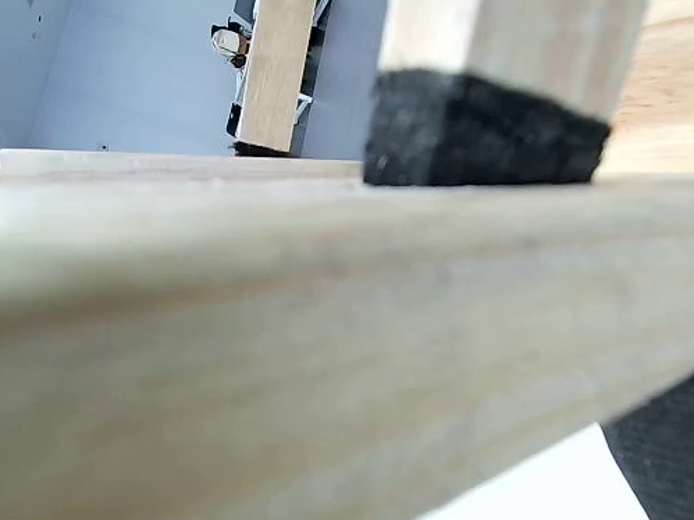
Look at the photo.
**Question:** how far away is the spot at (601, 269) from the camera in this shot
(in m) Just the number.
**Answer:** 0.038

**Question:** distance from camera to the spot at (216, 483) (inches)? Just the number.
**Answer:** 1.4

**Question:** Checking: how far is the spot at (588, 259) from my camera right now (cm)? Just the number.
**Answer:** 3.8

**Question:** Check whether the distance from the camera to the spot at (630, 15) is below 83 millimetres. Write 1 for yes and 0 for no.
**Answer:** 1

